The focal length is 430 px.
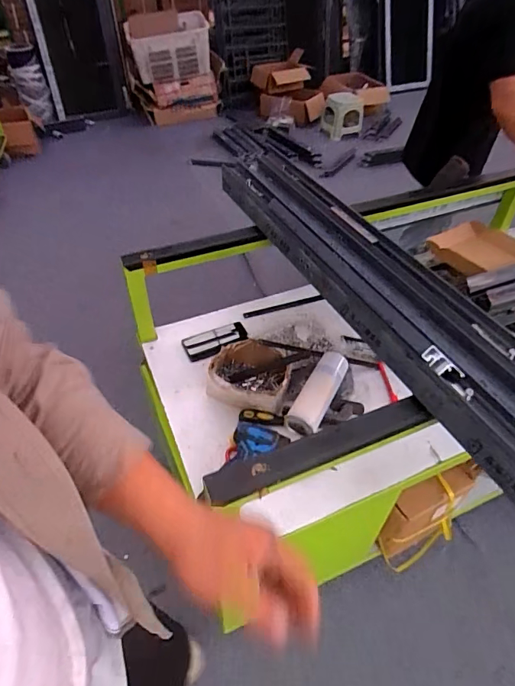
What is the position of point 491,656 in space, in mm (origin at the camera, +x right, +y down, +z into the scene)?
(643, 860, 1259)

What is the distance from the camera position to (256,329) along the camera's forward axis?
1141 mm

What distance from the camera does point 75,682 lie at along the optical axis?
33.2cm

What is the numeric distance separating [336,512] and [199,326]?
0.552 m

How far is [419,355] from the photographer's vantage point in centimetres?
67.2

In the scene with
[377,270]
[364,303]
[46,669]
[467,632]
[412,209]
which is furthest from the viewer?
[467,632]

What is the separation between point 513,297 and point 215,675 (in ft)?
3.954

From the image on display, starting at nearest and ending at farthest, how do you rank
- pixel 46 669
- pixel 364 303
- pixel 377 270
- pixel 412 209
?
1. pixel 46 669
2. pixel 364 303
3. pixel 377 270
4. pixel 412 209

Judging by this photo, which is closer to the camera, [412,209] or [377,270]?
[377,270]

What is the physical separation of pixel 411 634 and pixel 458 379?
1.034m

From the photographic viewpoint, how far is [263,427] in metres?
0.899

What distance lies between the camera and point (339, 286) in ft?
2.667

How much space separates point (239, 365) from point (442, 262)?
0.677 m

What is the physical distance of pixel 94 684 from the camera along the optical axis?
0.395 metres

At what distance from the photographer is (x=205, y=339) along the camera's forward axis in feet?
3.644

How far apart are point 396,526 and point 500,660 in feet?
1.854

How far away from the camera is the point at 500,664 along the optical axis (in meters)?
1.246

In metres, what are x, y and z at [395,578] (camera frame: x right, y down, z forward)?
(0.419, 0.715, 1.372)

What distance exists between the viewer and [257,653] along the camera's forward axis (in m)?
1.220

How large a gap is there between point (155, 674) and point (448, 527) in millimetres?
880

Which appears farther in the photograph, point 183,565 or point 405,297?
point 405,297

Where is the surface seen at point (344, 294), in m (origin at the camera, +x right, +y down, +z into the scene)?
(0.162, -0.092, 0.813)

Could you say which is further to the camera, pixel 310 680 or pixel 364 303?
pixel 310 680
